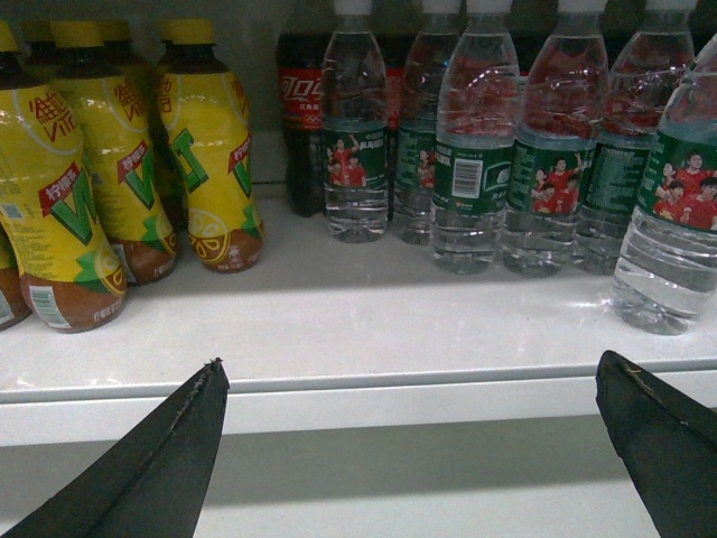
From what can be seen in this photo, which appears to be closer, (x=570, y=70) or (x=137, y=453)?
(x=137, y=453)

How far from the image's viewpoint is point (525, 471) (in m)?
0.516

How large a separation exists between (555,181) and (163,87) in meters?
0.310

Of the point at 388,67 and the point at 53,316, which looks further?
the point at 388,67

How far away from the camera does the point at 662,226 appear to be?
0.980 ft

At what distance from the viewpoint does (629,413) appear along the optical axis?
0.294 feet

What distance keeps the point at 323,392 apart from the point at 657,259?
0.245 m

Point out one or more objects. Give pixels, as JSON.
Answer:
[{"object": "water bottle", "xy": [676, 219]}]

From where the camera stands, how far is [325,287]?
396 mm

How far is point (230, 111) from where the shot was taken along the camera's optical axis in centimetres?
34.8

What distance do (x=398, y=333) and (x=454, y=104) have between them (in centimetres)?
18.1

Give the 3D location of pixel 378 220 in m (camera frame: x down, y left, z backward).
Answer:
(-0.063, -0.008, -0.460)

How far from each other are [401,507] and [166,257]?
1.147 ft

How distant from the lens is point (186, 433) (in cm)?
7.9

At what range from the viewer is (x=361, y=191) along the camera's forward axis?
43.5 cm

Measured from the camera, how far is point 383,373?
302 millimetres

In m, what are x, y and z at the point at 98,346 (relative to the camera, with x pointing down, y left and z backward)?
(0.047, 0.197, -0.323)
